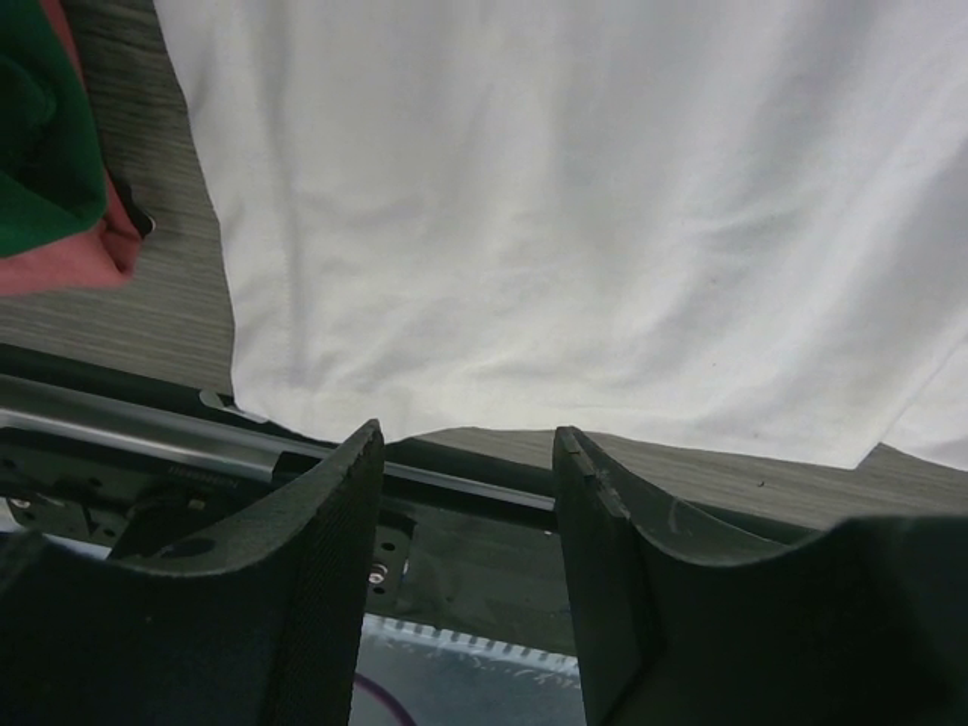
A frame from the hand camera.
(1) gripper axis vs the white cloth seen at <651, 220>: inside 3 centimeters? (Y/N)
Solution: N.
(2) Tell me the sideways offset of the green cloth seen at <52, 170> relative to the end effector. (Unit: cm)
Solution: Just about 10.3 centimeters left.
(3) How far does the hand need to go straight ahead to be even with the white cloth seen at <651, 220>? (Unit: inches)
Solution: Looks like 2.8 inches.
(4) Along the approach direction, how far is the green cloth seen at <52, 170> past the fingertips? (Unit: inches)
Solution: 1.9 inches in the pointing direction.
